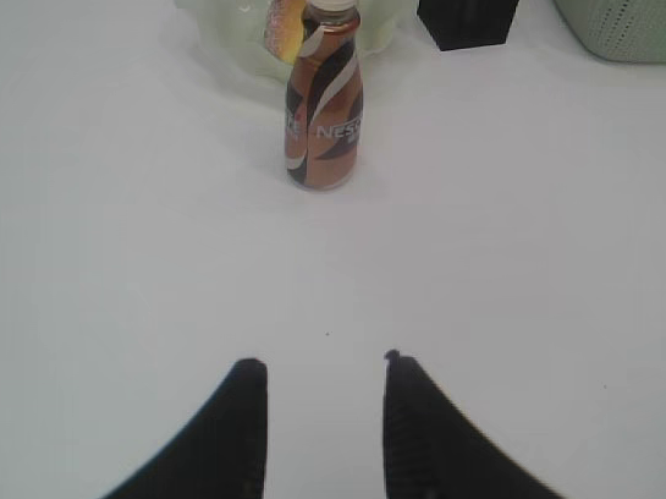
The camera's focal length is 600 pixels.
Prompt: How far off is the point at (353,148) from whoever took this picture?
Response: 45.8cm

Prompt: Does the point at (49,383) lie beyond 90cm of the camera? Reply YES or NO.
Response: NO

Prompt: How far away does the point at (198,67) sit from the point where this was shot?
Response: 56.3cm

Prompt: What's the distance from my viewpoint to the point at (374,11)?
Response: 59.4cm

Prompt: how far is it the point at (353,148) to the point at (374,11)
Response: 20.9cm

